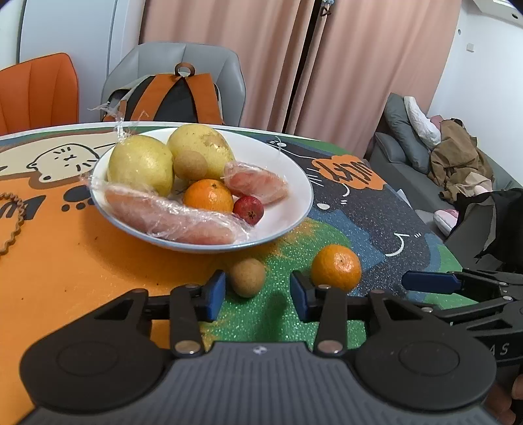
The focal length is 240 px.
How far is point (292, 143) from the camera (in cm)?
43.3
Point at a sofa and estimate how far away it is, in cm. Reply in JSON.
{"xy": [425, 154], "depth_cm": 158.6}
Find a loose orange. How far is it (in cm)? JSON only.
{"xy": [336, 267], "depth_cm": 16.2}
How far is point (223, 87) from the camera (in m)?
0.66
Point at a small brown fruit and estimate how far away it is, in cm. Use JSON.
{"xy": [247, 277], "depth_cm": 15.3}
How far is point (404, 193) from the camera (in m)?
1.52
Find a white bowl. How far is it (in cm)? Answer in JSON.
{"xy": [294, 183], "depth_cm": 24.0}
